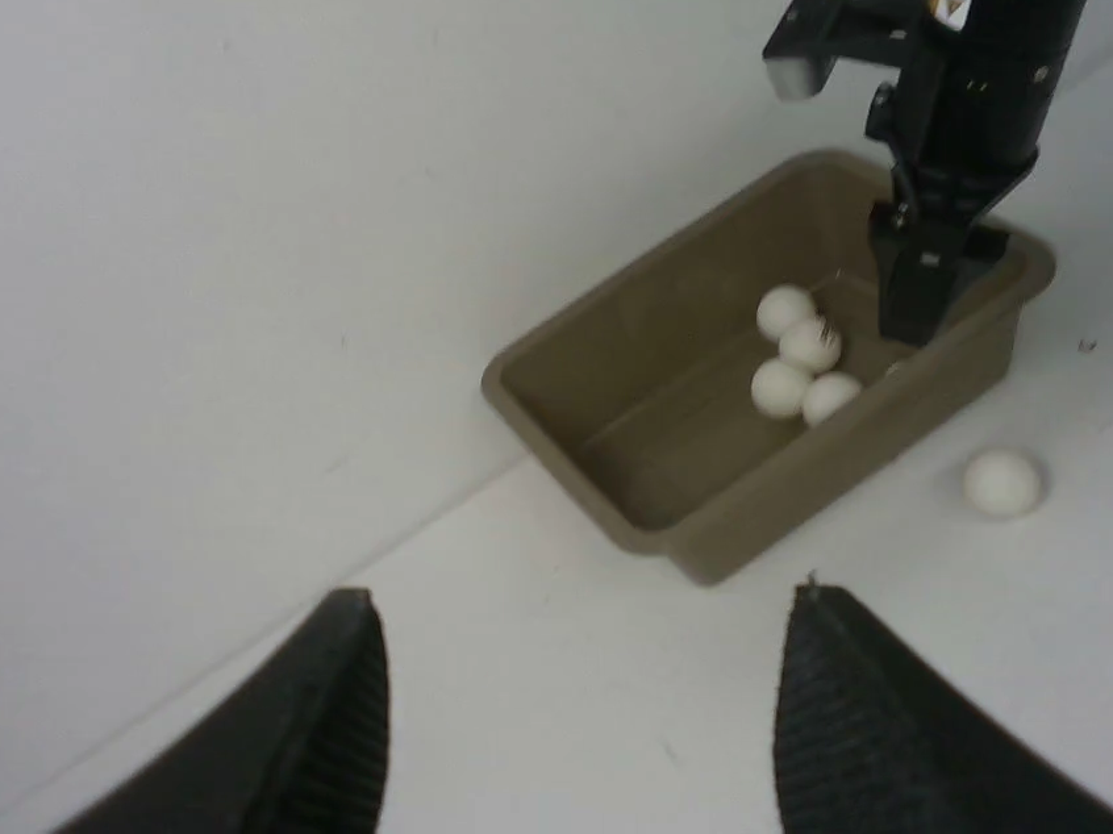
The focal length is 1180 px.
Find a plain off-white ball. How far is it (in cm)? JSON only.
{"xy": [1004, 476], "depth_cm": 63.5}
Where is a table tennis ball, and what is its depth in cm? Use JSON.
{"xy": [782, 382], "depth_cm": 74.3}
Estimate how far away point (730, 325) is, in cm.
83.2
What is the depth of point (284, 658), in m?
0.099
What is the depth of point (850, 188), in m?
0.793
